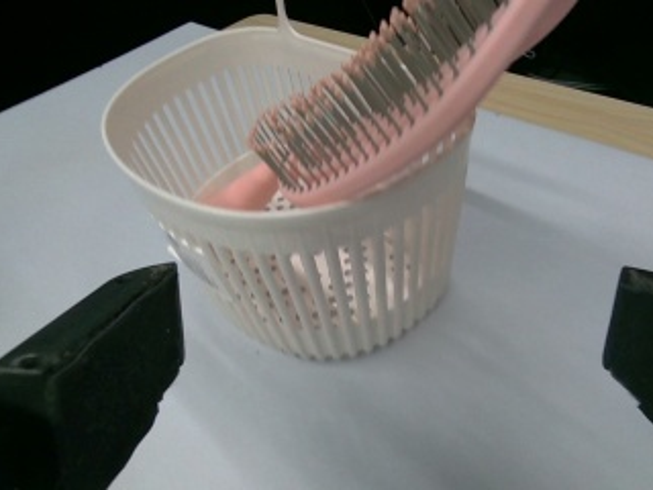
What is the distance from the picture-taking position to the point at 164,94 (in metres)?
0.225

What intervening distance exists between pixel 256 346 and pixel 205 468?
0.189 feet

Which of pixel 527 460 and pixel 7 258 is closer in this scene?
pixel 527 460

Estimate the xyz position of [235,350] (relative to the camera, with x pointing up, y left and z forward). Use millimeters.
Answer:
(-52, 44, 221)

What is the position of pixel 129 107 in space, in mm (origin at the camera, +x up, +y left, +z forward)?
(63, 89, 206)

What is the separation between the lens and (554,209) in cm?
24.8

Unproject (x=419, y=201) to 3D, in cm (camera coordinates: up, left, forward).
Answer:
(1.4, -3.1, 14.5)

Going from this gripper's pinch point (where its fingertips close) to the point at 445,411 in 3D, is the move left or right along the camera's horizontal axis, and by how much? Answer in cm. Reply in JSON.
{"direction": "right", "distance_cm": 3.6}

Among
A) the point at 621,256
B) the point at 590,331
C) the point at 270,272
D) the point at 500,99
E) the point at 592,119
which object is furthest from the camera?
the point at 500,99

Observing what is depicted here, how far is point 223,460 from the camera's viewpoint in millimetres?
187

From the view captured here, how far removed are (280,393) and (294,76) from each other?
6.26 inches

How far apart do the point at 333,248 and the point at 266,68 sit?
0.141 m

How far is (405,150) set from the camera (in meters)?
0.111

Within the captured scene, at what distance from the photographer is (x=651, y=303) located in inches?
2.90

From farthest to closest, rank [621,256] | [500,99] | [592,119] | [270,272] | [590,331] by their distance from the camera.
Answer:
1. [500,99]
2. [592,119]
3. [621,256]
4. [590,331]
5. [270,272]

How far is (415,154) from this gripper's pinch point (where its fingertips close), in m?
0.030

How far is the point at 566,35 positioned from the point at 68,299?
180.3cm

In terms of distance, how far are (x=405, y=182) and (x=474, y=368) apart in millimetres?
104

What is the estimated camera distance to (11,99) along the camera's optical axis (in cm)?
89.0

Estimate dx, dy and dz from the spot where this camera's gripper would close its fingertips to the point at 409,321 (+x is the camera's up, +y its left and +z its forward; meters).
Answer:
(-0.028, -0.023, 0.089)

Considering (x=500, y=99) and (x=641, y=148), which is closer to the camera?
(x=641, y=148)

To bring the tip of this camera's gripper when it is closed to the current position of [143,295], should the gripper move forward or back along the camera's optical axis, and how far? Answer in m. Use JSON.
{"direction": "back", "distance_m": 0.035}

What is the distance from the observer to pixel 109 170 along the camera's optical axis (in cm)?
34.7

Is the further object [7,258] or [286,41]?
[7,258]

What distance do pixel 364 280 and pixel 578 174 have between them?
18.4cm

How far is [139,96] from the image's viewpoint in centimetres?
21.2

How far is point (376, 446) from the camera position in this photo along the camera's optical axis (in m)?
0.180
